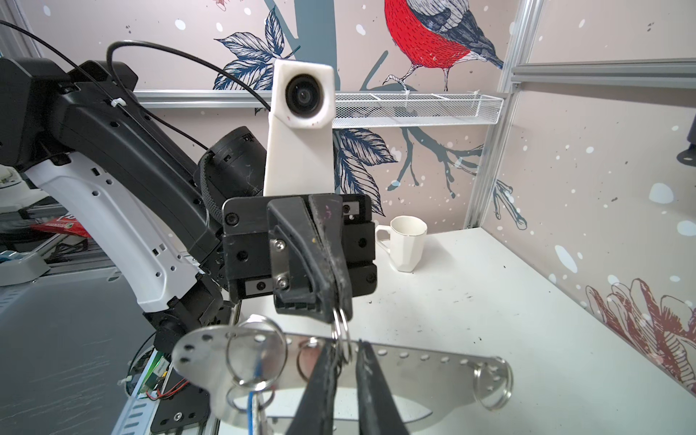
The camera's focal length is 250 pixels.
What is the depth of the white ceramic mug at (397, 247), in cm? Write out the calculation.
Real size: about 11.6 cm
Opposite edges: (393, 265), (404, 216)
Size in pixels = sqrt((404 - 393)^2 + (265 - 216)^2) = 50 px
Depth = focal length * real size / size in pixels = 250 * 11.6 / 50 = 58.0 cm
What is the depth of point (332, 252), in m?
0.109
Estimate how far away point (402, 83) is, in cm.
61.0
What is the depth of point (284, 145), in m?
0.150
